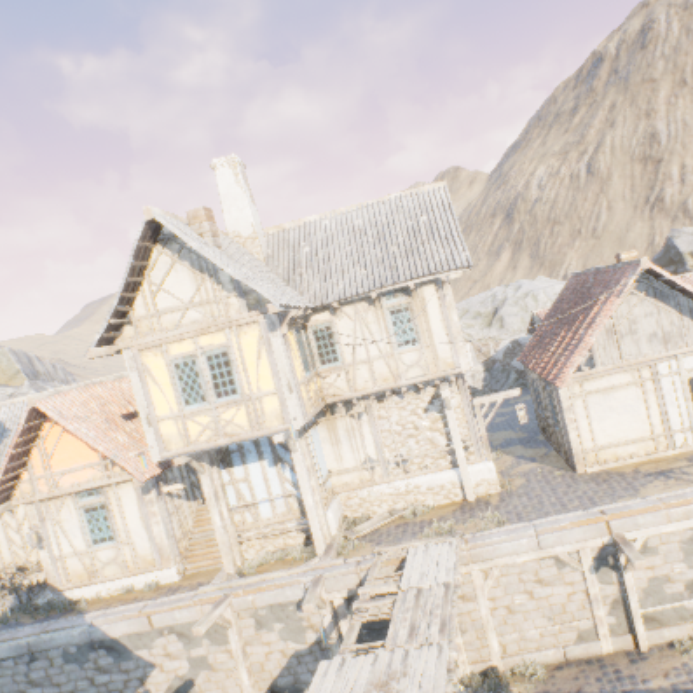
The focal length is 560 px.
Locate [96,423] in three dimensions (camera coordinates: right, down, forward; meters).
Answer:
(-7.27, 2.26, 17.10)

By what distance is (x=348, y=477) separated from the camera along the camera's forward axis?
714 inches

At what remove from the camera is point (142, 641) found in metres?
15.5

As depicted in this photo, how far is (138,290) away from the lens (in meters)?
14.7

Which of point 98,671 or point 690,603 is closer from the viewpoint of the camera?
point 690,603

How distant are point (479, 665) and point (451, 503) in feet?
15.1

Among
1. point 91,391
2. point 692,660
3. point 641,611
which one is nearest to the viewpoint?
point 692,660

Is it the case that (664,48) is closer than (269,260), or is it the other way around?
(269,260)

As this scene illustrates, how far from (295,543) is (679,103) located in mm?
71604

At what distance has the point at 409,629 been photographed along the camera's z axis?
10806 mm

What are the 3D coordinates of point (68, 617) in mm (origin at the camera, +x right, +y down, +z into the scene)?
(-7778, 7655, 16545)

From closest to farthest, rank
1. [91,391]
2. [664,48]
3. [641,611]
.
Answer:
[641,611] → [91,391] → [664,48]

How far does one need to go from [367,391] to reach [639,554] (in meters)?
8.45

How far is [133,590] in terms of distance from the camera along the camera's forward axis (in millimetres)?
17074

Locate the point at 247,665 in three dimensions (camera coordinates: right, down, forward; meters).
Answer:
(-2.54, 8.34, 14.90)

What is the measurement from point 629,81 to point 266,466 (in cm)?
8341

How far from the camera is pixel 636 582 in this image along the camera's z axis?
13.4 meters

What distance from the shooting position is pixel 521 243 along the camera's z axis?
73857mm

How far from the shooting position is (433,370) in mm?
16860

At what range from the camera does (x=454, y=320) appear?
54.9ft

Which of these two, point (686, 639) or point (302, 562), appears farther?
point (302, 562)

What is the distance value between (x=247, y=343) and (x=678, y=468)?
1251cm

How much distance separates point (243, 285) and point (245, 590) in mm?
7965
